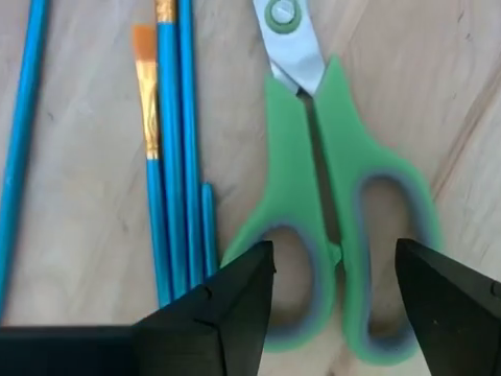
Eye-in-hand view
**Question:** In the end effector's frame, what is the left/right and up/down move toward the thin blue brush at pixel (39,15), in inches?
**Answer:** In gripper coordinates, pointing the fingers straight at the thin blue brush at pixel (39,15) calls for a shift of 4 inches left and 3 inches up.

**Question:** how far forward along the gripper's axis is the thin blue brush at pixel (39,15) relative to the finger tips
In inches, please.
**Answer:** The thin blue brush at pixel (39,15) is 1 inch ahead.

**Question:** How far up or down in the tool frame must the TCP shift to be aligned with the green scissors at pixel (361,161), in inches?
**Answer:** In the end effector's frame, the vertical correction needed to align with the green scissors at pixel (361,161) is 1 inch up.

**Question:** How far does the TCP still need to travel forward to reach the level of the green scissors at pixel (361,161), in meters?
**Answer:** Looks like 0.01 meters.

